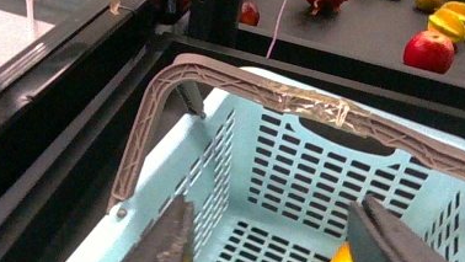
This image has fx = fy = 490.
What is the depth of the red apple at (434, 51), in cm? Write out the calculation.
Actual size ~ 9.1 cm
Opposite edges: (408, 45), (453, 56)
Size in pixels = sqrt((453 - 408)**2 + (56 - 45)**2) = 46 px
Distance = focal length * actual size / size in pixels = 490 * 9.1 / 46 = 96.9 cm
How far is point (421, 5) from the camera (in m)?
1.31
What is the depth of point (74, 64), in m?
0.60
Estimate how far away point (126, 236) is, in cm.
36.9
